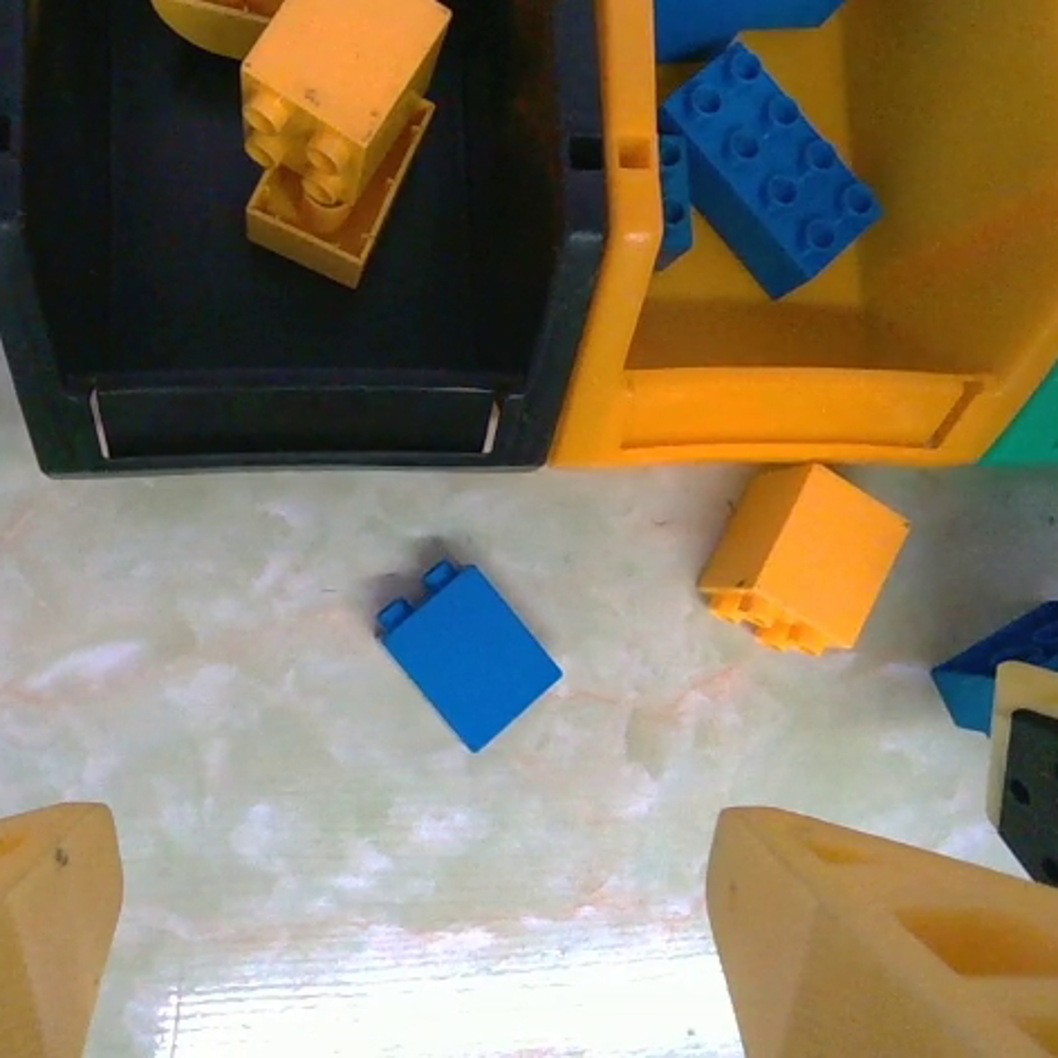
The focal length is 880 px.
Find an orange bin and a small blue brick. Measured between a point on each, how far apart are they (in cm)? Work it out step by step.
Orange bin: at (969, 99), depth ≈ 22.4 cm
Small blue brick: at (465, 648), depth ≈ 22.8 cm
Difference in the image plane ≈ 19.2 cm
Depth difference = 22.8 - 22.4 = 0.4 cm
Distance = √(difference in the image plane² + depth difference²) = √(19.2² + 0.4²) = 19.2 cm
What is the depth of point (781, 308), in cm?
26.1
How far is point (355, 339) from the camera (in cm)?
24.0
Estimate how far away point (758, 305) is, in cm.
26.0
